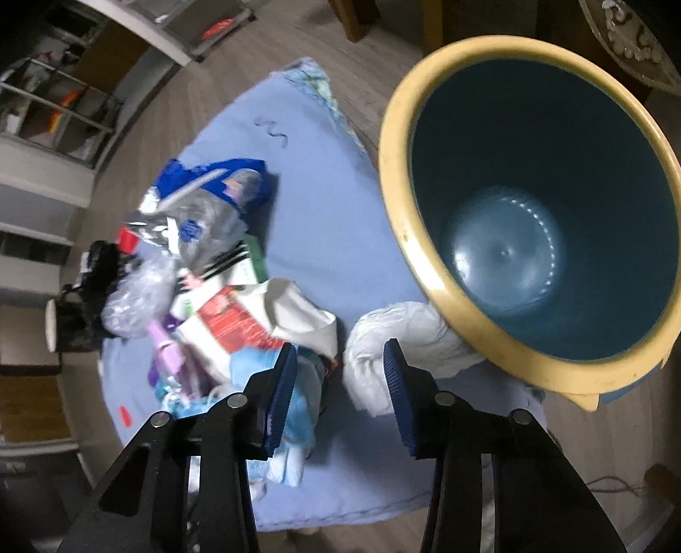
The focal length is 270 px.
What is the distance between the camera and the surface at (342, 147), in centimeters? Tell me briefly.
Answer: The z-distance from the camera to the surface at (342, 147) is 18.9 centimeters.
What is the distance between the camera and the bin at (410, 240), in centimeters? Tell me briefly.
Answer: The z-distance from the camera to the bin at (410, 240) is 13.2 centimeters.
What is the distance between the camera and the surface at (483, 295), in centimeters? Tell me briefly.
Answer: The z-distance from the camera to the surface at (483, 295) is 33.3 centimeters.
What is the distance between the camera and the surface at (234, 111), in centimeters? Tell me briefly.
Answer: The z-distance from the camera to the surface at (234, 111) is 23.8 centimeters.
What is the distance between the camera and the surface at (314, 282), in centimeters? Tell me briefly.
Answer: The z-distance from the camera to the surface at (314, 282) is 17.8 centimeters.
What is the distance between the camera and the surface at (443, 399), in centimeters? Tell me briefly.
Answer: The z-distance from the camera to the surface at (443, 399) is 7.6 centimeters.
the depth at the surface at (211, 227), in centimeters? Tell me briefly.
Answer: The camera sees the surface at (211, 227) at a depth of 15.6 centimeters.
